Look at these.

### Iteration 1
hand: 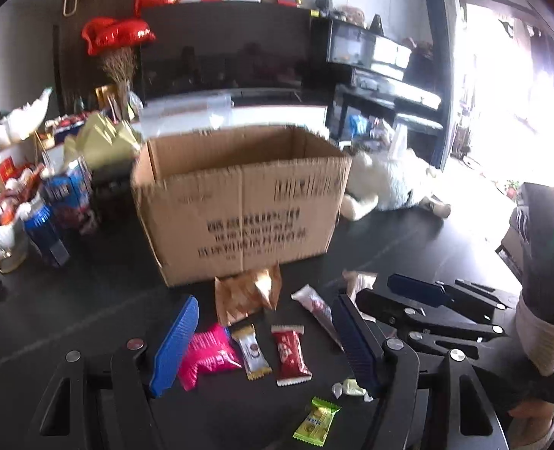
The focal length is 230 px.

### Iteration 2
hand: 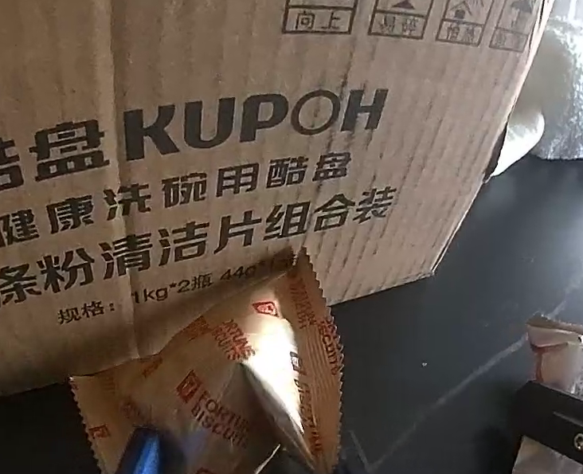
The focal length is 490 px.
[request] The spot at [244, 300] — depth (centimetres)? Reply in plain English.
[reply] 12.4cm.
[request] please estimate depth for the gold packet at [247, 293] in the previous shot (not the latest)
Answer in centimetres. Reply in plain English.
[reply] Roughly 24.1cm.
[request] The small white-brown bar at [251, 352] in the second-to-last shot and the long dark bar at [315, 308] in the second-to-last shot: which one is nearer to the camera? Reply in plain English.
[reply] The small white-brown bar, I think.
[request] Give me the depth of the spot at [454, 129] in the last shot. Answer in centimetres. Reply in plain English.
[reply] Roughly 14.1cm.
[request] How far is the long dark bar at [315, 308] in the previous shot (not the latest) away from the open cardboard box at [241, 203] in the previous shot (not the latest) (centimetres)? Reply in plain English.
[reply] About 14.4cm.
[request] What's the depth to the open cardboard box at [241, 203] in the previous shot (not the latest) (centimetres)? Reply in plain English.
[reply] The camera is 22.5cm from the open cardboard box at [241, 203] in the previous shot (not the latest).
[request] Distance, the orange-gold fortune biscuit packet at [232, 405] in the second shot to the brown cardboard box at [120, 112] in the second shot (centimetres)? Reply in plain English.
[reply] I'd say 6.8cm.
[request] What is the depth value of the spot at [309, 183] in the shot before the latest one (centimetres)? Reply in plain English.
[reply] I'd say 24.0cm.
